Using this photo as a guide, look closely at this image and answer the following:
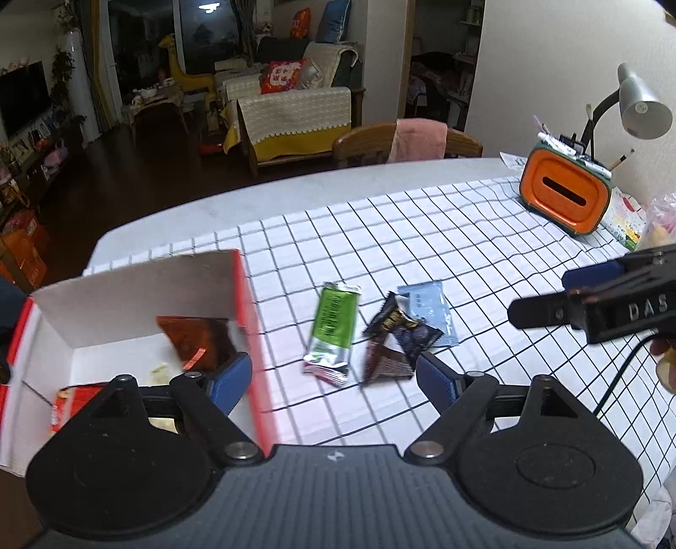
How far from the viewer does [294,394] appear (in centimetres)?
30.5

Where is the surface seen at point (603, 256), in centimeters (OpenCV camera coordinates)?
(53.8, -5.3, 46.5)

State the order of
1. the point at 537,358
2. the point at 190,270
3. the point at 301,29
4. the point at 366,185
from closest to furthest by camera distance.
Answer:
the point at 190,270, the point at 537,358, the point at 366,185, the point at 301,29

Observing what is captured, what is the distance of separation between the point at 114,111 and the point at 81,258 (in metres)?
3.19

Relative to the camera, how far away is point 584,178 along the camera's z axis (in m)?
0.43

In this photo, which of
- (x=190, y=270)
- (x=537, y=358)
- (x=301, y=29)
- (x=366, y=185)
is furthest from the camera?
(x=301, y=29)

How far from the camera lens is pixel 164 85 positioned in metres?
2.72

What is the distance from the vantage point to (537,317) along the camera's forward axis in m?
0.14

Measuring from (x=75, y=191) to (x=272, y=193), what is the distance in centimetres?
280.1

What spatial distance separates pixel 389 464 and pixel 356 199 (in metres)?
0.52

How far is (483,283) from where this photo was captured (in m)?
0.41

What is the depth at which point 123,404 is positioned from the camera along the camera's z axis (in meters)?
0.07

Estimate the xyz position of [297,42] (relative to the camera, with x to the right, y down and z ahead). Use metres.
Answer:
(-0.352, -2.254, 2.340)

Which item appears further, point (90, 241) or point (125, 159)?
point (125, 159)

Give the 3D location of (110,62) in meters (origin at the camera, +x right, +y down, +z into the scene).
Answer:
(-3.071, -3.028, 2.703)

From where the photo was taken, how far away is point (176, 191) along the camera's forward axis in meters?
1.91

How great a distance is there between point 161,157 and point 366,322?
2761mm

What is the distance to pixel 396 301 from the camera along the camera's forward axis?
346 millimetres

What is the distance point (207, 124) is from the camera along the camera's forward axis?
8.309ft

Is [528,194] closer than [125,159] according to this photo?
Yes

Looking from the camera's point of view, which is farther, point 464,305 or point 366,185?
point 366,185

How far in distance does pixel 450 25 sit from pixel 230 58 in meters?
2.98

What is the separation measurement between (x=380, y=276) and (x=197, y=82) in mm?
4484
